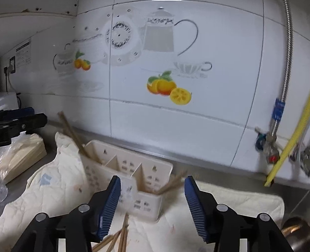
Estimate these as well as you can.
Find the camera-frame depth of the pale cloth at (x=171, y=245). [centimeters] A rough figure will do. Looks like 25 centimeters.
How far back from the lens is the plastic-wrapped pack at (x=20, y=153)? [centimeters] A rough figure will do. It's roughly 38 centimeters from the lens.
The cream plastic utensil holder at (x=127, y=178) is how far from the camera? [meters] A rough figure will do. Approximately 0.25 meters.
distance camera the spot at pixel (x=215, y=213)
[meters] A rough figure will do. The spot at pixel (x=215, y=213) sits about 0.07 meters away.
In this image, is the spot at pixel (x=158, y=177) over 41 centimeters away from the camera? no
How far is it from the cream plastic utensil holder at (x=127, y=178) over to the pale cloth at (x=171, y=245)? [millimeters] Best guess: 181 millimeters.
